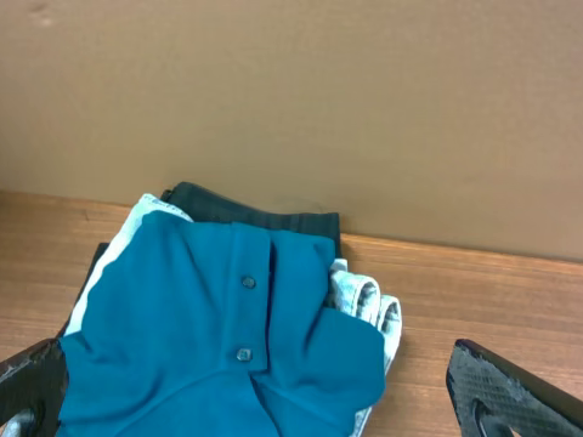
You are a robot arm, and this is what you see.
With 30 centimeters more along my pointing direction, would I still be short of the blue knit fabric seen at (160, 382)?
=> no
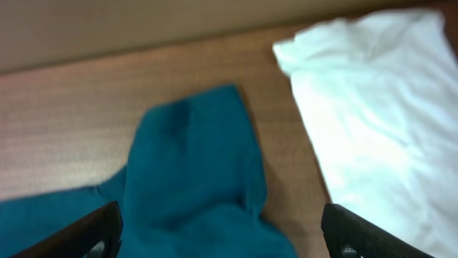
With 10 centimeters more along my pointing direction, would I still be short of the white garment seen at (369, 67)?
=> yes
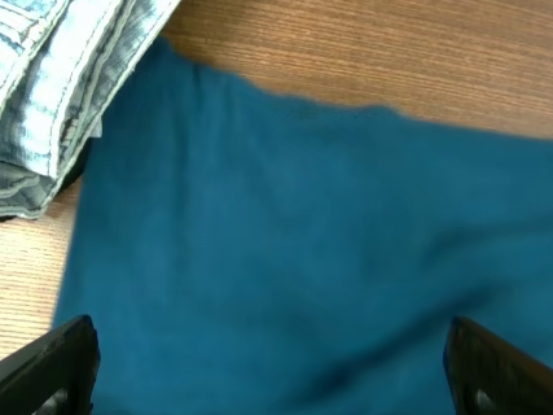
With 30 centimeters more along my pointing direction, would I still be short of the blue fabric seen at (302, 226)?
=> no
